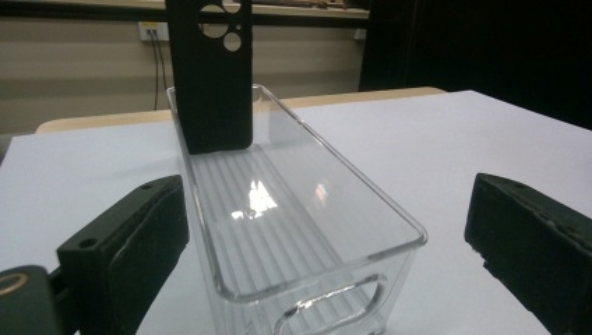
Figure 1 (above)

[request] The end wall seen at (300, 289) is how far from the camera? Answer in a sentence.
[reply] Along the camera's viewing axis, the end wall seen at (300, 289) is 4.9 inches out.
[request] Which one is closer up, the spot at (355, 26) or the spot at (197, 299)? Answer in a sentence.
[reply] Looking at the spot at (355, 26) and the spot at (197, 299), the camera sits closer to the spot at (197, 299).
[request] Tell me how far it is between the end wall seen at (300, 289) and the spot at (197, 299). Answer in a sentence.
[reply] The distance separating the end wall seen at (300, 289) and the spot at (197, 299) is roughly 4.2 inches.
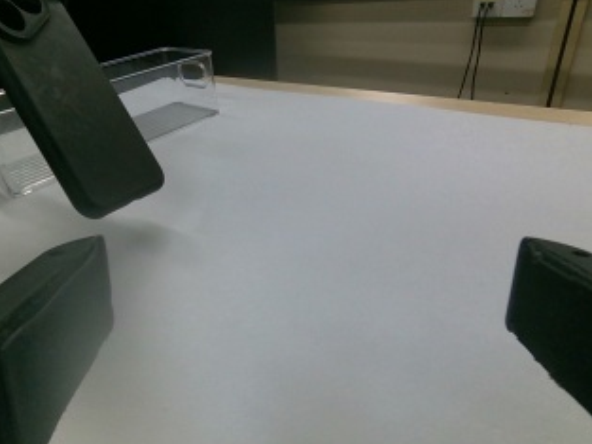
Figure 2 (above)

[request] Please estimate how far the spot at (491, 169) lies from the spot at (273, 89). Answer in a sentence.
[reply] The segment joining the spot at (491, 169) and the spot at (273, 89) has a length of 14.5 inches.
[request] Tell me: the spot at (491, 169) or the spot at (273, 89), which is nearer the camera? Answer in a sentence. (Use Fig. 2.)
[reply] The nearer to the camera, of the spot at (491, 169) and the spot at (273, 89), is the spot at (491, 169).
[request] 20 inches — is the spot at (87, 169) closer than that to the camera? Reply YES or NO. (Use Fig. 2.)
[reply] YES
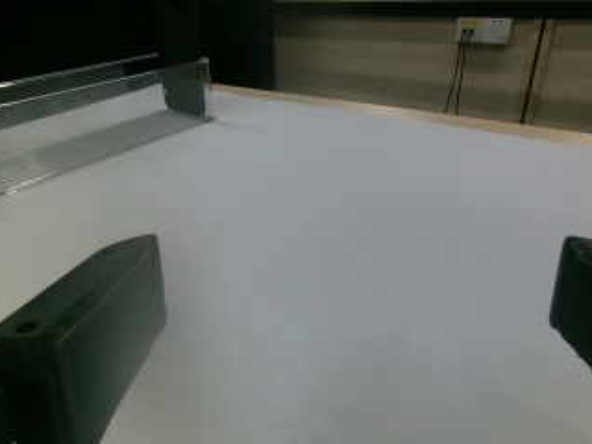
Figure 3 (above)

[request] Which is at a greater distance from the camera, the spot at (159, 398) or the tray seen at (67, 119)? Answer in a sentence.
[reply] Comparing the spot at (159, 398) with the tray seen at (67, 119), the object at greater depth is the tray seen at (67, 119).
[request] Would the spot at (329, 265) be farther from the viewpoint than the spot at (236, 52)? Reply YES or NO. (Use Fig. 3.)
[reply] NO
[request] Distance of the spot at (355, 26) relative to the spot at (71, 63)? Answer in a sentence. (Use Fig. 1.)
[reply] distance from the spot at (71, 63) to the spot at (355, 26) is roughly 46.9 inches
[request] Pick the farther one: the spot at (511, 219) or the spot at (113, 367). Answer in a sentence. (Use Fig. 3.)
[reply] Given the spot at (511, 219) and the spot at (113, 367), the farther one from the lens is the spot at (511, 219).
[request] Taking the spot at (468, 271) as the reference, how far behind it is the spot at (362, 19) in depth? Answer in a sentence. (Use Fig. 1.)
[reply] The front-to-back separation from the spot at (468, 271) back to the spot at (362, 19) is 43.7 inches.
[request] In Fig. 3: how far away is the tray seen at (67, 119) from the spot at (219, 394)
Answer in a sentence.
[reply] The Euclidean distance from the spot at (219, 394) to the tray seen at (67, 119) measures 12.5 inches.
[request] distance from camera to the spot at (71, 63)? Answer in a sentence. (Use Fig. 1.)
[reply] As far as I can tell, the spot at (71, 63) is 47.8 inches from the camera.
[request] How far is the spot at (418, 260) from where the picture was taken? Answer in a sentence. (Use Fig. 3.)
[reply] From where the picture was taken, the spot at (418, 260) is about 9.6 inches away.
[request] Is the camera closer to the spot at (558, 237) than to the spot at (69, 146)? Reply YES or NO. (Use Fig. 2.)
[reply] NO
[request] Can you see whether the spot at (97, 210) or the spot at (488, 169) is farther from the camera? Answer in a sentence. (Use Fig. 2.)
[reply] Out of the spot at (97, 210) and the spot at (488, 169), the one further from the camera is the spot at (488, 169).
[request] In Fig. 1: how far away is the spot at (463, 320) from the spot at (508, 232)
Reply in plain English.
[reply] Straight-line distance, the spot at (508, 232) to the spot at (463, 320): 5.8 inches.
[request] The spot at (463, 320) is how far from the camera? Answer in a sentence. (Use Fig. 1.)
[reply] Along the camera's viewing axis, the spot at (463, 320) is 7.5 inches out.
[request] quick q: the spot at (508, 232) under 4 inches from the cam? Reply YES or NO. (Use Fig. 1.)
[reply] YES
